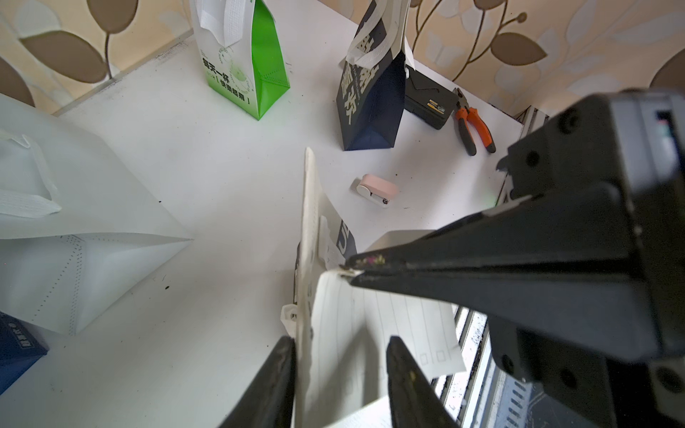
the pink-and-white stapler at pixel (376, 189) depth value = 15.2 inches.
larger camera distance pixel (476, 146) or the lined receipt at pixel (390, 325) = Pixel (476, 146).
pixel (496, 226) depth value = 3.2 inches.
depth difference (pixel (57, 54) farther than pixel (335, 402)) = 11.4 inches.
